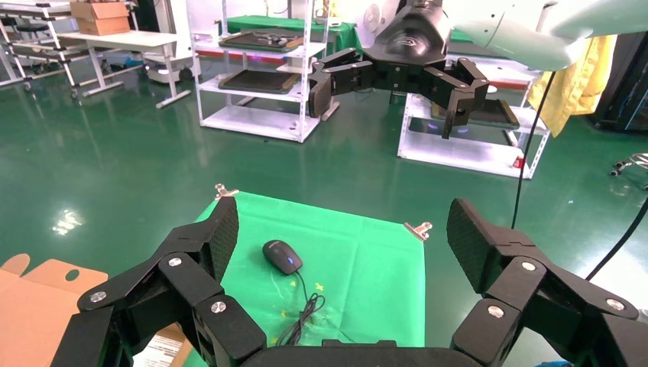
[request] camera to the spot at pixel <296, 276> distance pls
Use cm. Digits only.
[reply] 73.0
